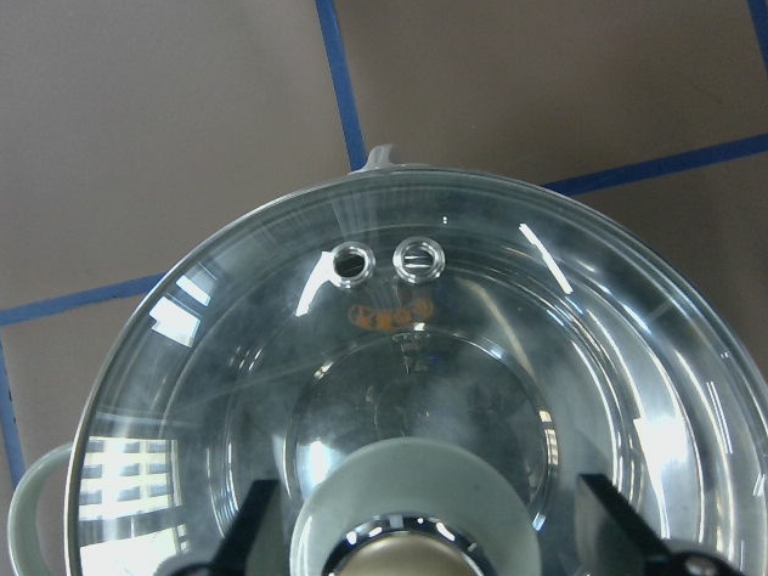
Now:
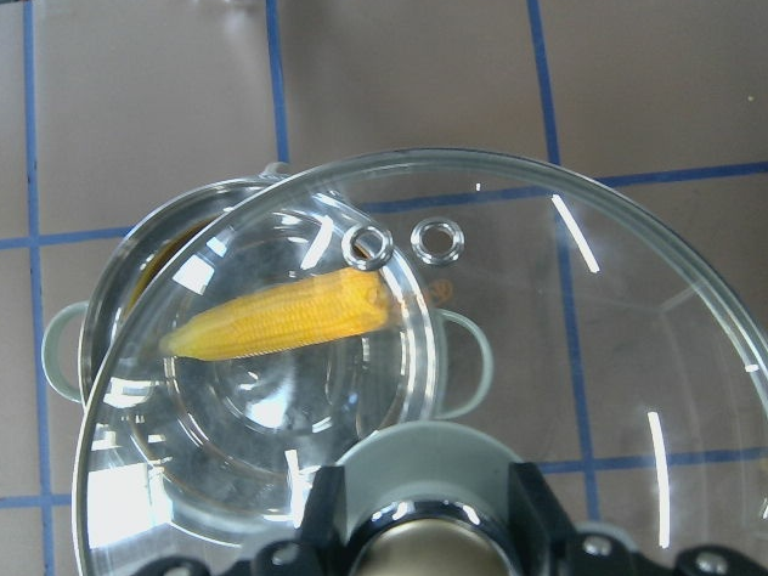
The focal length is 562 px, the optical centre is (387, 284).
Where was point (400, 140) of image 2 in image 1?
[535, 94]
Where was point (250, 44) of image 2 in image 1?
out of view
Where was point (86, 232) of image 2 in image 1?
[68, 297]
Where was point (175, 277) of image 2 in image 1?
moved
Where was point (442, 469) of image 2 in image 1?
moved
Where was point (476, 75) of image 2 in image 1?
out of view
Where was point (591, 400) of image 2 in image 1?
out of view
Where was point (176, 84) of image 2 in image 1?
[175, 55]
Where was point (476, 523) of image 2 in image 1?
moved
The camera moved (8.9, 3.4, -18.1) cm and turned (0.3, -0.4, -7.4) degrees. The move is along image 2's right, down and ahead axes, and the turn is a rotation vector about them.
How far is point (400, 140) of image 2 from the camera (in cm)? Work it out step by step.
In image 1: (535, 94)
Lens distortion: small
With the camera's turn undone = (535, 94) rotated by (-0.3, 0.4, 7.4) degrees = (562, 118)
Disparity in x = 562 - 400 = 162 px
Pixels from centre = 562 - 387 = 175 px
Depth = (focal length × move right - pixels from centre × move ahead) / disparity = (562 × 8.9 - 175 × (-18.1)) / 162 = (5001.8 - (-3167.5)) / 162 = 8169.3 / 162 = 50.4 cm
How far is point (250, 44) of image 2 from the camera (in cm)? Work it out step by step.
In image 1: out of view, so can't triangulate
Estimated depth ≈ 52.2 cm
